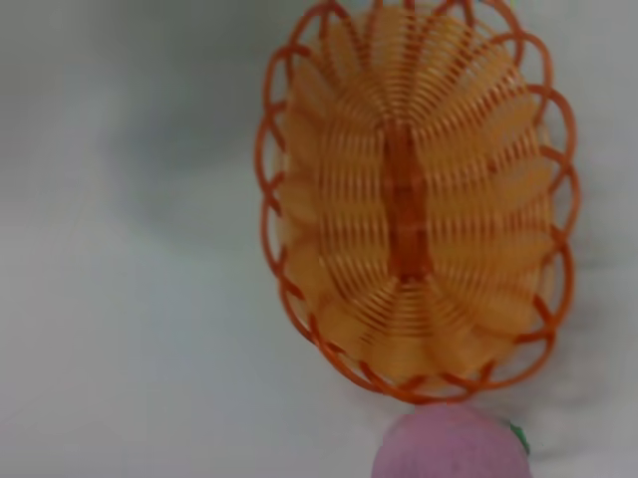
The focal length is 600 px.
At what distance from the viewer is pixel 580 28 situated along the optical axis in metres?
0.303

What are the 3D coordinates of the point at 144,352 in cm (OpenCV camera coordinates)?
(-7.7, 4.8, 25.9)

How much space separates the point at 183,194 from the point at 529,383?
0.567 feet

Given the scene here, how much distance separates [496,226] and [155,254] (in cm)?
15.0

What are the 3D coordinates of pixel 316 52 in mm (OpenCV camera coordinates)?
(-4, -83, 267)

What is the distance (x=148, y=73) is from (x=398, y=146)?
128mm

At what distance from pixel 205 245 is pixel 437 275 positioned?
10.3 cm

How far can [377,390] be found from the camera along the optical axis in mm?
216

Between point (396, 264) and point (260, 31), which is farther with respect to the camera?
point (260, 31)

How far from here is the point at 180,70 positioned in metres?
0.299

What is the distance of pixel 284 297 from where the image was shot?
225mm

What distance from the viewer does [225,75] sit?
29.8 centimetres

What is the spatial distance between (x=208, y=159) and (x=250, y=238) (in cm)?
4.4

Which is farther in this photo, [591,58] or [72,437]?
[591,58]

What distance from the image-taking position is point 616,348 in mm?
257

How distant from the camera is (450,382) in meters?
0.222

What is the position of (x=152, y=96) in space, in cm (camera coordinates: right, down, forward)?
(-8.4, -7.0, 29.4)

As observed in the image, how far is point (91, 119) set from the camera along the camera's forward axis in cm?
29.1

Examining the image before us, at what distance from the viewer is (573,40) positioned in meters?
0.301

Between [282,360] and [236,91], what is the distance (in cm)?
13.2
